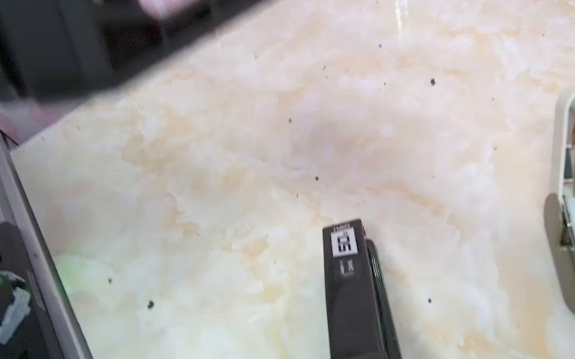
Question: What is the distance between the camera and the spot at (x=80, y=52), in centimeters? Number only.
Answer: 8.2

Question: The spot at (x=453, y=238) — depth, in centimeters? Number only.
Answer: 20.6

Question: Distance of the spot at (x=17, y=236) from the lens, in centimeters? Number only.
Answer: 35.1

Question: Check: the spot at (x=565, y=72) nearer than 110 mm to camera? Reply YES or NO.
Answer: NO

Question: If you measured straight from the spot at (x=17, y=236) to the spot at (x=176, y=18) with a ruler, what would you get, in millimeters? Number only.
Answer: 337

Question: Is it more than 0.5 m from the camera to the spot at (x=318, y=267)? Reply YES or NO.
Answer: NO

